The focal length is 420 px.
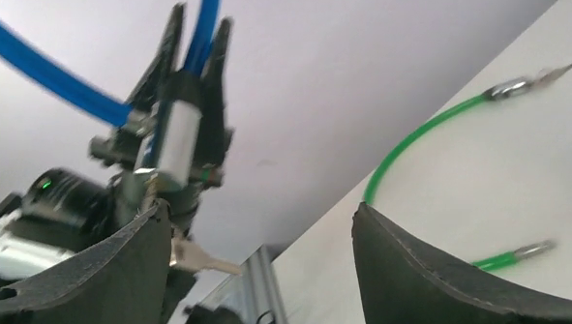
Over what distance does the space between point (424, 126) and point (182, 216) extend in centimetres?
50.1

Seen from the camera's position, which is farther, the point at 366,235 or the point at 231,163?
the point at 231,163

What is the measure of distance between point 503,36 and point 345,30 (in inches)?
11.22

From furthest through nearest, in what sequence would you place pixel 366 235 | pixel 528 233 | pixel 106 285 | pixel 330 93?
pixel 330 93
pixel 528 233
pixel 366 235
pixel 106 285

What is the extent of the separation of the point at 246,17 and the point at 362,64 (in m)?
0.210

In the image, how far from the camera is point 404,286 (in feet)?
0.316

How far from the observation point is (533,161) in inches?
19.12

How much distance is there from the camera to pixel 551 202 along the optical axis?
0.432m

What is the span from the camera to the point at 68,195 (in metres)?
0.298

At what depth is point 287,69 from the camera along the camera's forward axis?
0.699 metres

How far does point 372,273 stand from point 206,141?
0.135m

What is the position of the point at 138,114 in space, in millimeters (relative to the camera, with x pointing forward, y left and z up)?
(195, 70, 22)

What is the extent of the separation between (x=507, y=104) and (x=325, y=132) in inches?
11.31

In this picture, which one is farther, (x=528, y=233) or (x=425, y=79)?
(x=425, y=79)

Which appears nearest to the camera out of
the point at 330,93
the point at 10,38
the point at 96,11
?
the point at 10,38

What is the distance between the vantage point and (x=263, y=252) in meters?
0.781

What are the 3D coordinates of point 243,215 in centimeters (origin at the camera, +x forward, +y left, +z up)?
(77.9, 8.1, -10.0)

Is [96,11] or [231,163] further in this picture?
[231,163]

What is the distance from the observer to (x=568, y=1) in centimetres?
65.0

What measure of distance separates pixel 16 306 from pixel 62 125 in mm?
694

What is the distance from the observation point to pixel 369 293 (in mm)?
125

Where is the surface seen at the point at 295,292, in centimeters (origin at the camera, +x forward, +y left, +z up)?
(63.0, -1.4, -19.7)

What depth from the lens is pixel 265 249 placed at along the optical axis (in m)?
0.797
